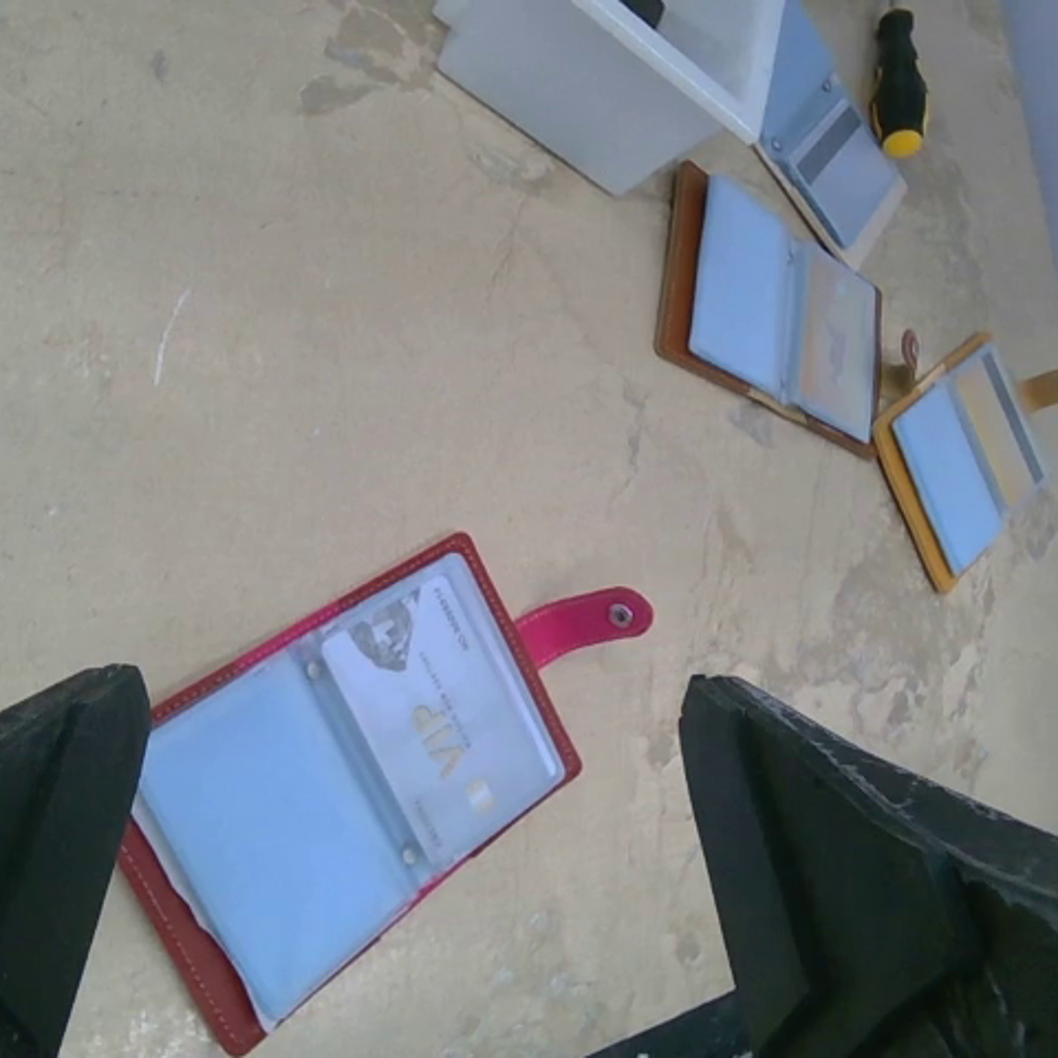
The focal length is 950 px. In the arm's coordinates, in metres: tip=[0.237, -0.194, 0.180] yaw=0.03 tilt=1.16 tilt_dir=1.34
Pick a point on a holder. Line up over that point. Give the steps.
Holder: at (285, 827)
Going straight down, the gripper lands at: (142, 731)
Error right in the image ≈ 0.044 m
Error up in the image ≈ -0.028 m
Image right, in the arm's axes = (cos(yaw), sin(yaw)) = (cos(0.03), sin(0.03)) = (1.000, 0.030)
Image up, in the arm's axes = (-sin(yaw), cos(yaw)) = (-0.030, 1.000)
Move = error right · image right + error up · image up = 0.044 · (1.000, 0.030) + (-0.028) · (-0.030, 1.000) = (0.045, -0.027) m
Goal = tip + move = (0.237, -0.194) + (0.045, -0.027) = (0.282, -0.221) m
Distance to move = √(0.045² + (-0.027)²) = 0.052 m
Lined up before the move (within 0.02 m)? 0.052 ≥ 0.02, so no
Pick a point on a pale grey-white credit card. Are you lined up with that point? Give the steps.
Pale grey-white credit card: at (444, 706)
Going straight down, the gripper lands at: (142, 731)
Error right in the image ≈ 0.100 m
Error up in the image ≈ 0.012 m
Image right, in the arm's axes = (cos(yaw), sin(yaw)) = (cos(0.03), sin(0.03)) = (1.000, 0.030)
Image up, in the arm's axes = (-sin(yaw), cos(yaw)) = (-0.030, 1.000)
Move = error right · image right + error up · image up = 0.100 · (1.000, 0.030) + 0.012 · (-0.030, 1.000) = (0.100, 0.015) m
Goal = tip + move = (0.237, -0.194) + (0.100, 0.015) = (0.337, -0.179) m
Distance to move = √(0.100² + 0.015²) = 0.101 m
Lined up (within 0.02 m)? 0.101 ≥ 0.02, so no
